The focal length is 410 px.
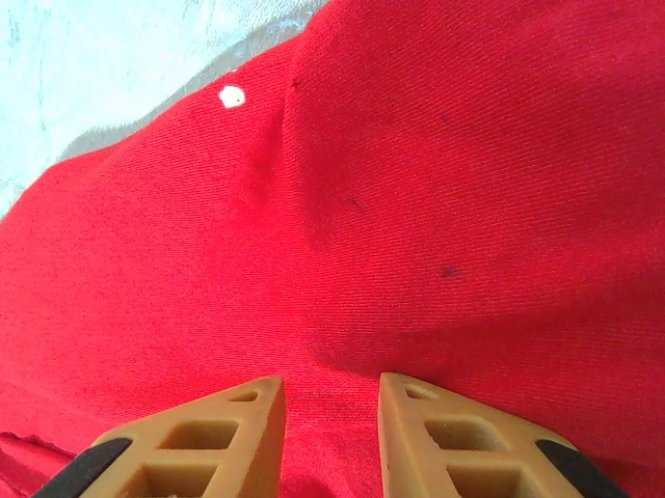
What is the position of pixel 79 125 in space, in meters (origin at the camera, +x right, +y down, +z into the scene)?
(-0.090, -0.044, 0.145)

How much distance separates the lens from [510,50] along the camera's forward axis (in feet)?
0.205

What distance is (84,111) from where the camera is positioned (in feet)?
0.464

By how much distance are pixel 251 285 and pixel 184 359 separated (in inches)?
1.53

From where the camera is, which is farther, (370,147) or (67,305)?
(67,305)

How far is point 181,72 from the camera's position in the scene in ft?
0.372

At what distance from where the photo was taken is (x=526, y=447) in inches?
2.45

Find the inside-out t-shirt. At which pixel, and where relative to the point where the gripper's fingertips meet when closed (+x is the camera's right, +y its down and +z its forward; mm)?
(436, 209), offset (19, -41, -19)

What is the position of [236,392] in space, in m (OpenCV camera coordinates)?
(-0.019, 0.029, 0.082)

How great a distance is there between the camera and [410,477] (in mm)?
63

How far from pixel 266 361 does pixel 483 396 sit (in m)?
0.056

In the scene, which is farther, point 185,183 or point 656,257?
point 185,183

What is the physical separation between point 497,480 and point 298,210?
0.060 meters

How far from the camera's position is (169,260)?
4.58 inches

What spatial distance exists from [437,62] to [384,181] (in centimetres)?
2.2

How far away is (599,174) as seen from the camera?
6.2cm

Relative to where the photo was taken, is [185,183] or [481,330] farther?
[185,183]

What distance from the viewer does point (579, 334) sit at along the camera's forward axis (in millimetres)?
72
